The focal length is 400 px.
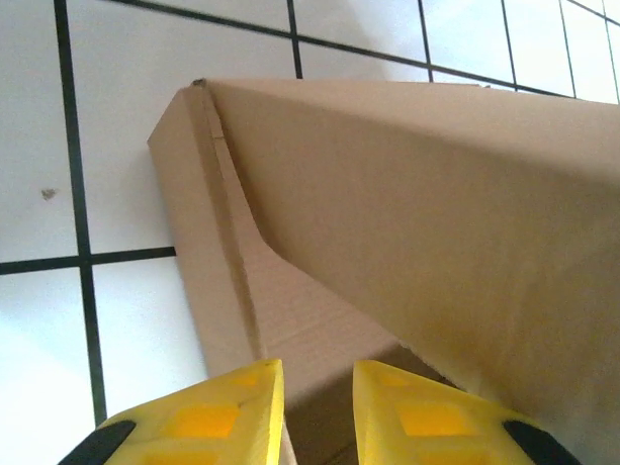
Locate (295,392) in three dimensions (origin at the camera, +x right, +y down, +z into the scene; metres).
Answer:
(-0.006, 0.072, 0.180)

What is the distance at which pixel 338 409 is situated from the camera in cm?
19.0

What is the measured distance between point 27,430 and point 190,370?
52mm

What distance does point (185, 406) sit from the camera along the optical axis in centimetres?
6.9

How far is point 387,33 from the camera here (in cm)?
23.5

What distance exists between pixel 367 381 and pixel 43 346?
0.366ft

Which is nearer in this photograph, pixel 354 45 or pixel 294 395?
pixel 294 395

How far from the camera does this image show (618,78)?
422mm

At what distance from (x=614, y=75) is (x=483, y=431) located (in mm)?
502

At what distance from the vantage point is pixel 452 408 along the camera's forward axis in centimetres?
6.9

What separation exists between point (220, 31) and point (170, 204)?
0.277 ft

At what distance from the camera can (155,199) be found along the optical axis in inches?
6.07

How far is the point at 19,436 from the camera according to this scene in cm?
12.4

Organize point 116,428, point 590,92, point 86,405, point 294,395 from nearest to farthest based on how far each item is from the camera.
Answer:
1. point 116,428
2. point 86,405
3. point 294,395
4. point 590,92

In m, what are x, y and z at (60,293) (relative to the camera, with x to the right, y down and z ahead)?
(-0.084, 0.021, 0.134)

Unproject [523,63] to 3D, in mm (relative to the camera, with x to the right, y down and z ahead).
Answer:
(171, -136, 317)

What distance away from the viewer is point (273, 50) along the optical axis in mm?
191

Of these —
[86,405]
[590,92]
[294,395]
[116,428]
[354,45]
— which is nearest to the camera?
[116,428]

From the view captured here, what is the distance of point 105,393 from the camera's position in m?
0.14

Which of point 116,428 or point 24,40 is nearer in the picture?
point 116,428

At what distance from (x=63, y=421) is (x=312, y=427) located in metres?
0.10

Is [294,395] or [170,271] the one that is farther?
[294,395]

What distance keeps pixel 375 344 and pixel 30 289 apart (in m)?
0.15
